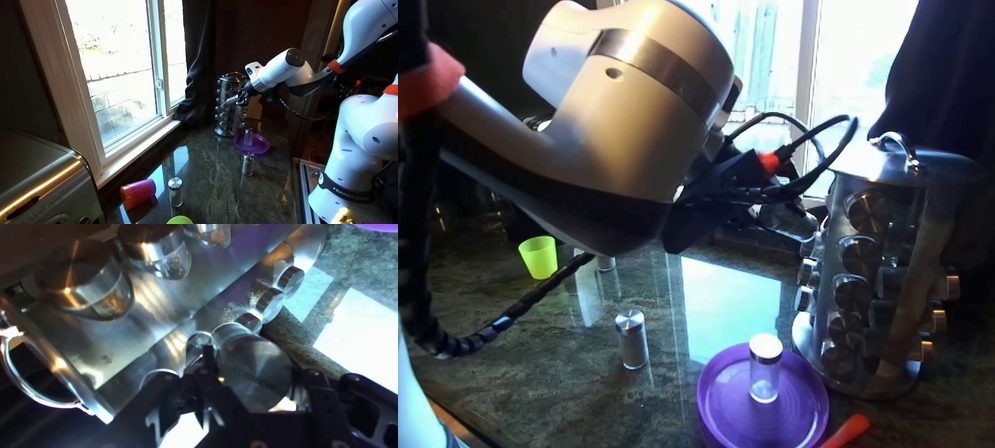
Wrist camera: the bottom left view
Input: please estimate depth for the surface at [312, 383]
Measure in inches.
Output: ~4.5 in
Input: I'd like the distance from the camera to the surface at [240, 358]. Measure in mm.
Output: ~131 mm
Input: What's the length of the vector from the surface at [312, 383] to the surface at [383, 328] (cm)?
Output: ~31.0 cm
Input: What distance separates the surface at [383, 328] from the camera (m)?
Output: ~0.336 m
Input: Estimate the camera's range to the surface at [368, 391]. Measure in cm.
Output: ~10.7 cm
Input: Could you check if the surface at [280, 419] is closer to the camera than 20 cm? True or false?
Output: true
